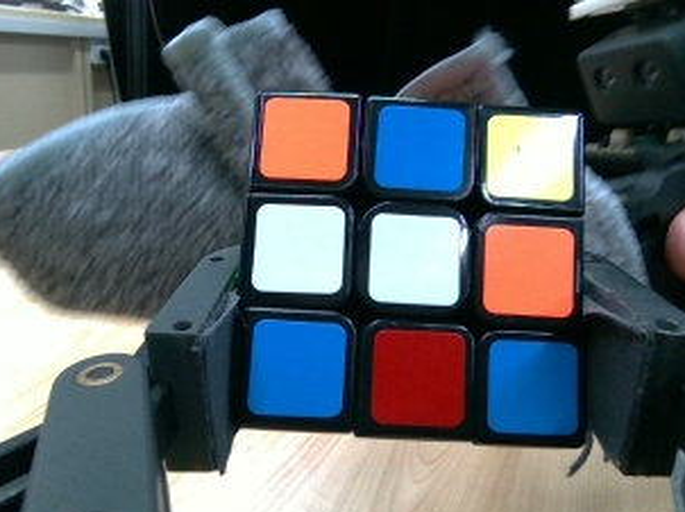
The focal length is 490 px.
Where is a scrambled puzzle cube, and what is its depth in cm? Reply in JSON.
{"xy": [411, 275], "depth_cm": 8.4}
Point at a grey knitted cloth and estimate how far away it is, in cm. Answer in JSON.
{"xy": [107, 207], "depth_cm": 13.2}
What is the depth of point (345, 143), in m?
0.087
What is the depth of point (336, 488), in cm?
24.3
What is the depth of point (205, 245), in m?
0.137
